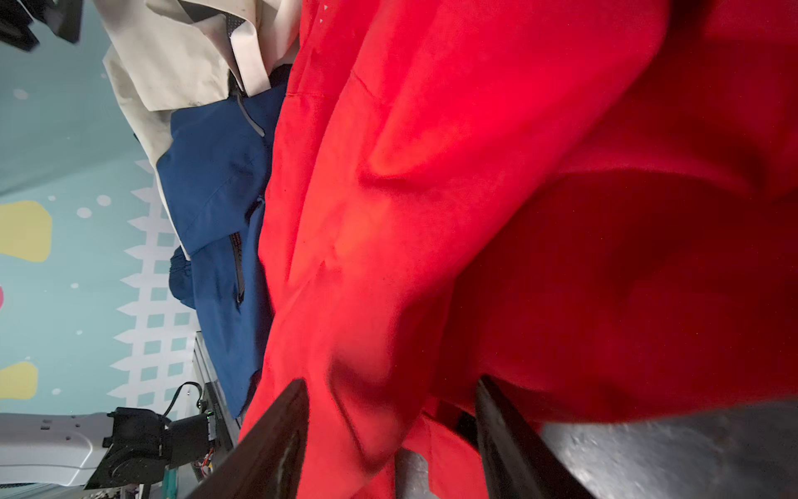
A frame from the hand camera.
If one sentence says the red jacket near 528,130 is not left of centre and another says the red jacket near 528,130 is not right of centre, which sentence is wrong, the second or the first?
A. the second
B. the first
Answer: A
Would a coin placed midway between the red jacket near 528,130 and the zip near 234,236 be on the right of the zip near 234,236 in the photo?
A. yes
B. no
Answer: A
Should a rope on the zip near 234,236 be pulled leftwards to centre it in the frame?
A. yes
B. no
Answer: B
If you ran a tape measure from the lens to each object, which of the zip near 234,236 or the red jacket near 528,130 would give the larger reading?
A. the zip
B. the red jacket
Answer: A
Cropping away the lower part of the picture bit by bit, which of the red jacket near 528,130 or the zip near 234,236 is the last to remain?
A. the zip
B. the red jacket
Answer: B
